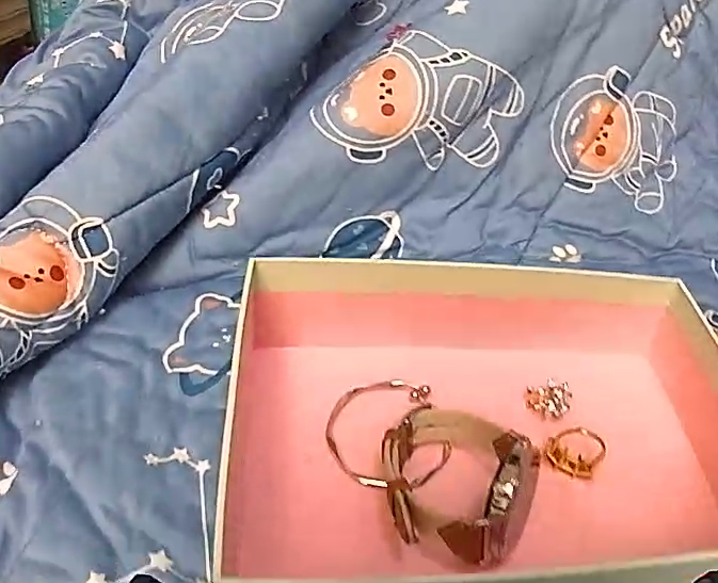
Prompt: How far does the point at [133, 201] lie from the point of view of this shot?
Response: 28.6 centimetres

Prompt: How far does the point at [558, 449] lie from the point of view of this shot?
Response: 25.5 centimetres

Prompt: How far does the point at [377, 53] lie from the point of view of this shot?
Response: 34.9 centimetres

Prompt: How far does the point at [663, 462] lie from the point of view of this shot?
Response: 25.5 centimetres

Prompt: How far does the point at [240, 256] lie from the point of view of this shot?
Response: 34.0 centimetres

